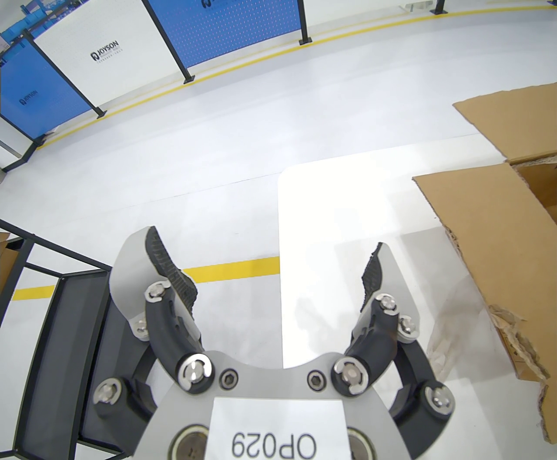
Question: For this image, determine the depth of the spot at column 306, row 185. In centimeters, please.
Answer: 46.5 cm

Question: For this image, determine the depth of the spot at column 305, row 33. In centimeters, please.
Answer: 208.4 cm

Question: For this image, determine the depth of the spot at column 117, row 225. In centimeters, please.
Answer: 152.4 cm

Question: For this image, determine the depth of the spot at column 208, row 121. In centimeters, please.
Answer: 185.8 cm

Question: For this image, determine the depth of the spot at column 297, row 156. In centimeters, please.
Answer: 139.8 cm

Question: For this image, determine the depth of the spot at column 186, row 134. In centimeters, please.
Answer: 185.2 cm

